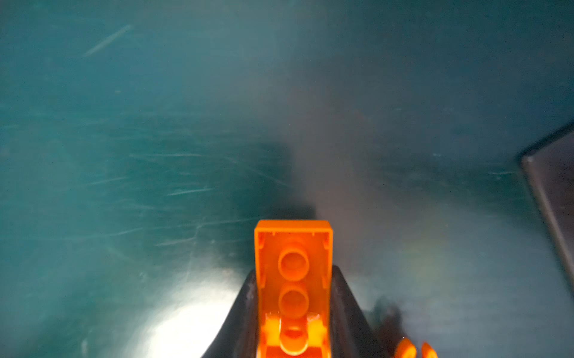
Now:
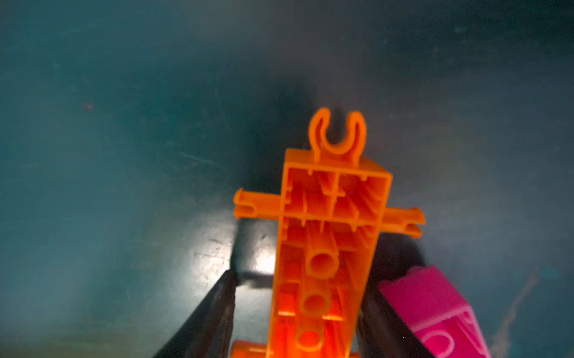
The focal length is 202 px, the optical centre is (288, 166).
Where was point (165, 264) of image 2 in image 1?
out of view
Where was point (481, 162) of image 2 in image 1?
[502, 336]
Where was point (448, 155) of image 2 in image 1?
[480, 328]
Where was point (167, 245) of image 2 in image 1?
out of view
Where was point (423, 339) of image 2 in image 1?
moved
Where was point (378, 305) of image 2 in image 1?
on the gripper
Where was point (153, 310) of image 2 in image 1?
out of view
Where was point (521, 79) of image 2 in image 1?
[522, 283]
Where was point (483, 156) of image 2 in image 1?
[503, 331]
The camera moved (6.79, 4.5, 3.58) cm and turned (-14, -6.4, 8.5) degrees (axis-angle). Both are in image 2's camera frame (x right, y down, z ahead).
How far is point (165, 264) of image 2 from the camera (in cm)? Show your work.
Same point in image 1: out of view, so can't triangulate
Depth ≈ 9.6 cm
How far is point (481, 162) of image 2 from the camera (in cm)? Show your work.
Same point in image 1: (502, 336)
Lens distortion: small, but non-square pixels can throw off triangulation
Depth ≈ 8.2 cm
